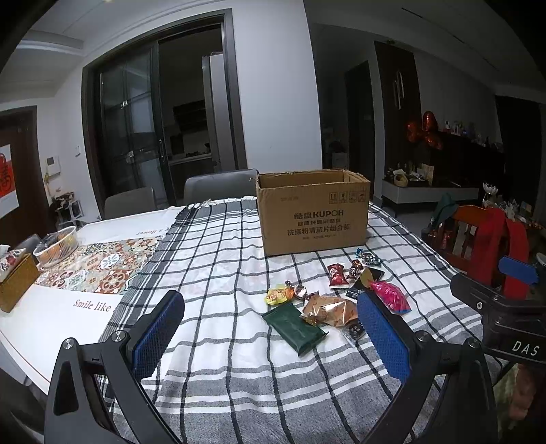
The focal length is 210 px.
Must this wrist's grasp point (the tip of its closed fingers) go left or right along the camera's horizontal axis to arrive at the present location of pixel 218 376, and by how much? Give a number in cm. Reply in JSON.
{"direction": "left", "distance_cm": 6.4}

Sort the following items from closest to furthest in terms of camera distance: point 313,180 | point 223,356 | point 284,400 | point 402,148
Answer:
point 284,400, point 223,356, point 313,180, point 402,148

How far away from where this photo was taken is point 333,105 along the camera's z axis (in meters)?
3.193

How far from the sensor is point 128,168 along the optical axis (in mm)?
1557

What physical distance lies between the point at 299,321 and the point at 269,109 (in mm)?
1503

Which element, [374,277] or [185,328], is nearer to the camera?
[185,328]

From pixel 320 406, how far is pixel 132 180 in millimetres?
2089

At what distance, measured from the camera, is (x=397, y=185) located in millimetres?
2054

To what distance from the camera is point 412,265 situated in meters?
0.356

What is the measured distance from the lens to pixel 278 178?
0.514 m

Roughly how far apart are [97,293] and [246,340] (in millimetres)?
385

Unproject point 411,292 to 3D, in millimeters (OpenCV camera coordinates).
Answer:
(246, 104, 295)

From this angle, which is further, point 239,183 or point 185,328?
point 239,183

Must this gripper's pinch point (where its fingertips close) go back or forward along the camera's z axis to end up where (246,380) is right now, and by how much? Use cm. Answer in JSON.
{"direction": "forward", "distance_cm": 7.3}

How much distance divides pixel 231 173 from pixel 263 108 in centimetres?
78.4

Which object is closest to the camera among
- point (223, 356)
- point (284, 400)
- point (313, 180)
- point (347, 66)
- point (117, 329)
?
point (284, 400)

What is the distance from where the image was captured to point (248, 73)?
1.223m

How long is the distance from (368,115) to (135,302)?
325.9 centimetres

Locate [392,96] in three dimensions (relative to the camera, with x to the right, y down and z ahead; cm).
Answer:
(151.9, -169.0, 187.6)

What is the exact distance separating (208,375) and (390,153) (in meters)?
2.834

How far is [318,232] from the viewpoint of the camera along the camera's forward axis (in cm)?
42.8

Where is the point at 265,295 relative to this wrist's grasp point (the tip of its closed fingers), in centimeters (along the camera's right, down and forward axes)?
(-0.9, 7.2, 21.3)

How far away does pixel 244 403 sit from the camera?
0.174 meters

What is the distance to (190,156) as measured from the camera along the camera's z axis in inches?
130.21

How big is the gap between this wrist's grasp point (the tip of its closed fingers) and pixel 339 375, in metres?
0.172

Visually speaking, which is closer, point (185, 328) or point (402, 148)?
point (185, 328)

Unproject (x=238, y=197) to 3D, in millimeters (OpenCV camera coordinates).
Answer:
(-142, -155, 910)
